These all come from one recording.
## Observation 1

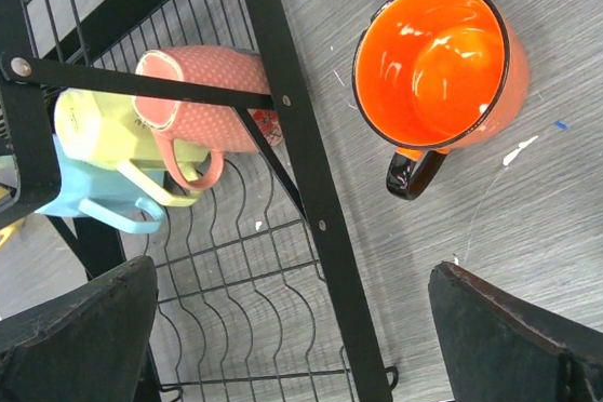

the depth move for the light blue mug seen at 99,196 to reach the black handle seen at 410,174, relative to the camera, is closer
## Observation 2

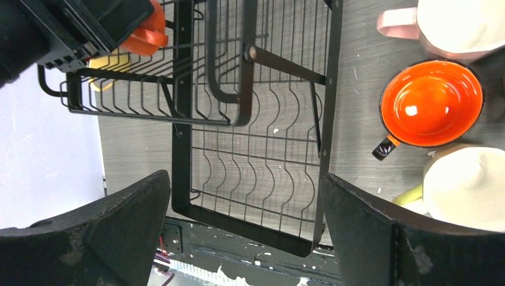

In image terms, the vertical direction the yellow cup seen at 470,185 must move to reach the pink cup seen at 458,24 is up.
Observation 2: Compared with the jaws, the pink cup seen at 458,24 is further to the right in the image.
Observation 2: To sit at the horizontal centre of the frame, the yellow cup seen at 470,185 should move left.
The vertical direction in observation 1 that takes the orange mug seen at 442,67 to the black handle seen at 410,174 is down.
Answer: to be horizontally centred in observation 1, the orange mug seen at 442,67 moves left.
